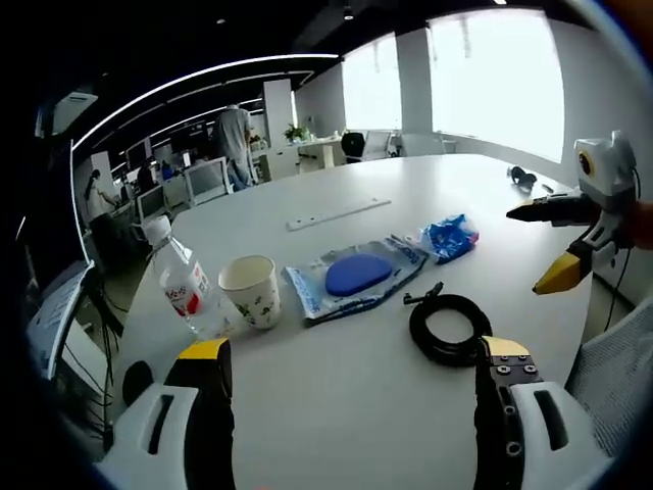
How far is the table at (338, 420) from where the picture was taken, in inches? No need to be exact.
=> 6 inches
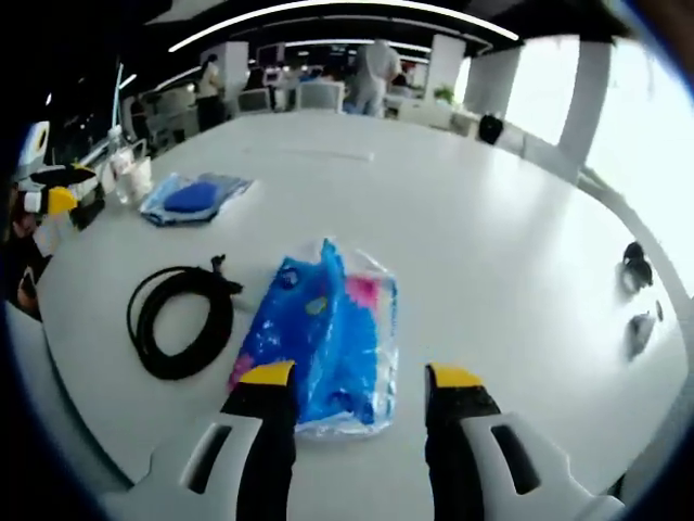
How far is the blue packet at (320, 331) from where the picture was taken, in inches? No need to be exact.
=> 5 inches
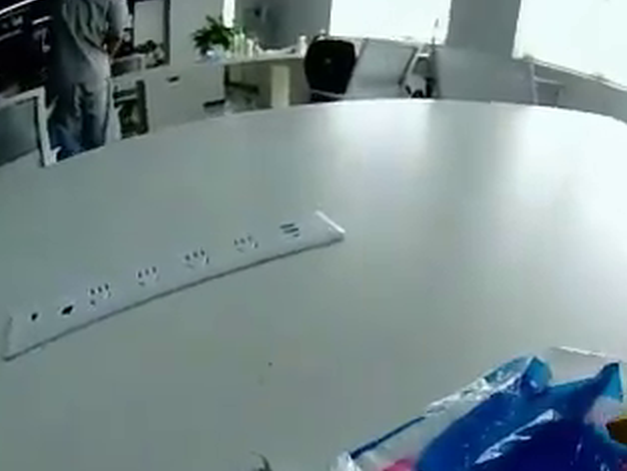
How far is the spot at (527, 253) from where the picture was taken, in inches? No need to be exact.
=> 13 inches
